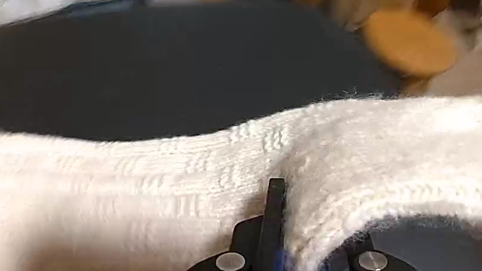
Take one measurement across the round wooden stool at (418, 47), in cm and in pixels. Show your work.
Real size ≈ 24.8 cm
Edge pixels: (365, 19), (452, 66)
Size in the image = sqrt((452 - 365)^2 + (66 - 19)^2) = 99 px
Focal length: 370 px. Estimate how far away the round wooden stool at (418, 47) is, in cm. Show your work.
Distance from the camera = focal length * real size / size in the image = 370 * 24.8 / 99 = 92.7 cm
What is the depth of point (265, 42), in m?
0.33
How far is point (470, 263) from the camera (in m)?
0.22
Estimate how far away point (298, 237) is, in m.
0.09
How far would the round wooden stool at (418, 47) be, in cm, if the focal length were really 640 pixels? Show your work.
Distance from the camera = focal length * real size / size in the image = 640 * 24.8 / 99 = 160.3 cm
